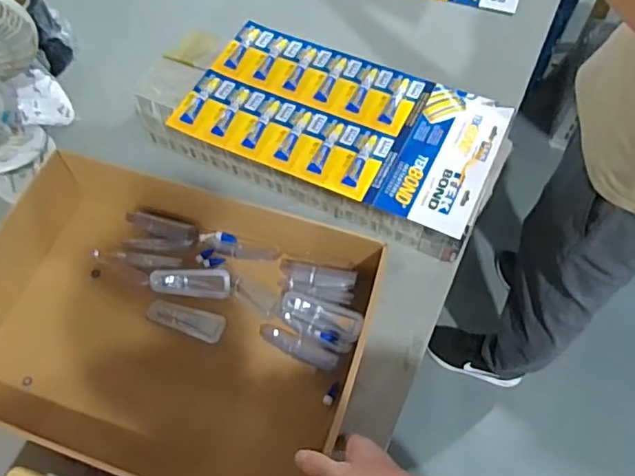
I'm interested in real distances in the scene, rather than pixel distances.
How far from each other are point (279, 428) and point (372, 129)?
405 mm

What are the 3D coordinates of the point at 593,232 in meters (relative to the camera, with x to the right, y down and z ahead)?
(0.389, -0.008, 0.778)

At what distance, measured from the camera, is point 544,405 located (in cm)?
146.1

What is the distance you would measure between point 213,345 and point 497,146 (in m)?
0.454

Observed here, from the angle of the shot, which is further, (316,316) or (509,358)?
(509,358)

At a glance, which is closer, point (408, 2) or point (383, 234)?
point (383, 234)

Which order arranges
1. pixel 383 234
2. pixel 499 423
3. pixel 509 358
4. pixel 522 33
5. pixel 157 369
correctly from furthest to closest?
pixel 499 423, pixel 509 358, pixel 522 33, pixel 383 234, pixel 157 369

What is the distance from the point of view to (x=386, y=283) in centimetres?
74.7

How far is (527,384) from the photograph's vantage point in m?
1.431

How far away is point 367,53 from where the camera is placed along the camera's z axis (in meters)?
1.016

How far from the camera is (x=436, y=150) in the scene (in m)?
0.720

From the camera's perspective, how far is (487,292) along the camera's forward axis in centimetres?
156.3

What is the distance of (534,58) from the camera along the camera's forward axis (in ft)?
3.146

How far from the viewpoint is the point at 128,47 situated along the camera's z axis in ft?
3.192

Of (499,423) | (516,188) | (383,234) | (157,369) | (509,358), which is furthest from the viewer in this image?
(516,188)

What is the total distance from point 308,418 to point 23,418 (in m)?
0.348

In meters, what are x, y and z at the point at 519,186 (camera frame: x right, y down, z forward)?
(0.633, -0.161, 1.726)

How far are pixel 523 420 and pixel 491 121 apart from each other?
3.195ft

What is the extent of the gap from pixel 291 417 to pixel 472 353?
88.1cm

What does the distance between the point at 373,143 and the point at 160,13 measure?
0.545 m

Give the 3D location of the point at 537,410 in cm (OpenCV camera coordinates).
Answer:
(58.0, 45.5, 144.4)

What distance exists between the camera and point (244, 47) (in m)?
0.808

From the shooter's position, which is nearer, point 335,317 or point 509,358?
point 335,317
